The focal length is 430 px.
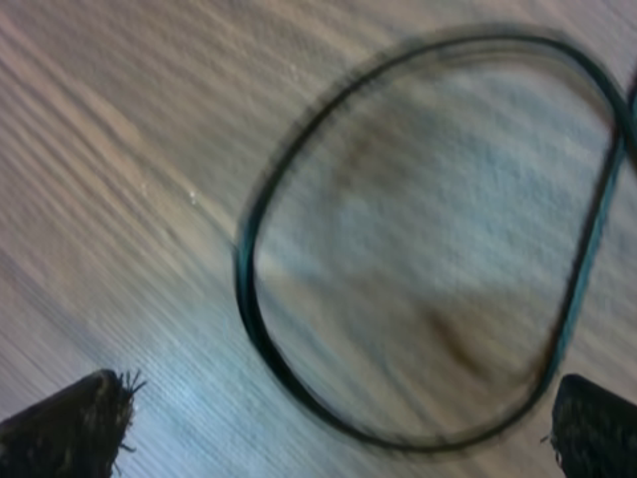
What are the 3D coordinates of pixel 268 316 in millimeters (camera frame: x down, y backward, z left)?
(29, -162, 18)

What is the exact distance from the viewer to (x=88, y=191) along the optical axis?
170mm

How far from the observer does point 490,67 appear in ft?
0.466

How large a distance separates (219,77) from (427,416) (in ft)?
0.474

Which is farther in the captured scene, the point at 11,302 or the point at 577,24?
the point at 11,302

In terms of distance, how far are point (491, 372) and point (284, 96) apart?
0.404 feet

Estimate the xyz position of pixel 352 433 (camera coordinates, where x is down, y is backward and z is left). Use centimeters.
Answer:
(7.3, -16.0, -1.3)

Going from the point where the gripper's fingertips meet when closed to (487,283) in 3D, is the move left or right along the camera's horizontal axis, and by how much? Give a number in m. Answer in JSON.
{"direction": "right", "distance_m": 0.053}

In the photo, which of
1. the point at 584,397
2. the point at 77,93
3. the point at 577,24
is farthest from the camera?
the point at 77,93

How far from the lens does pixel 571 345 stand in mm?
144

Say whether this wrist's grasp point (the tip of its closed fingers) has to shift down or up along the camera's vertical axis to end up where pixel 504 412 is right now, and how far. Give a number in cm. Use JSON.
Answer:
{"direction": "down", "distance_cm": 2.8}

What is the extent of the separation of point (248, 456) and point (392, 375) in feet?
0.212

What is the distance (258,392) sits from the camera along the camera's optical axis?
0.165 meters

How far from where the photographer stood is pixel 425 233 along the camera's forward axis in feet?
0.492

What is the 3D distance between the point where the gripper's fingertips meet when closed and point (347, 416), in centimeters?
7.3

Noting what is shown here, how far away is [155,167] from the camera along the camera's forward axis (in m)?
0.165

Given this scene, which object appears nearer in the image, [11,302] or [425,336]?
[425,336]

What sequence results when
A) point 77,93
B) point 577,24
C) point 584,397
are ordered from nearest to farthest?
point 584,397, point 577,24, point 77,93

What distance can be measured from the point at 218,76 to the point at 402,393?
0.438 ft

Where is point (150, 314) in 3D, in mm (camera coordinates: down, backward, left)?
(29, -170, 64)

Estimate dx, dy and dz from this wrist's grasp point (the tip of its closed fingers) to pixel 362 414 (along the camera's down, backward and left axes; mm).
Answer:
(31, -64, -11)

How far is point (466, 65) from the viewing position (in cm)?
14.3

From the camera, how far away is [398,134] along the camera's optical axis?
149 mm

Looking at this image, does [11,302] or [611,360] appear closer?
[611,360]

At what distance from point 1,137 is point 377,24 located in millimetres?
150

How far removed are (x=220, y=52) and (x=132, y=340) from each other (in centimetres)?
11.4

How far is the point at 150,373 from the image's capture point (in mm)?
172
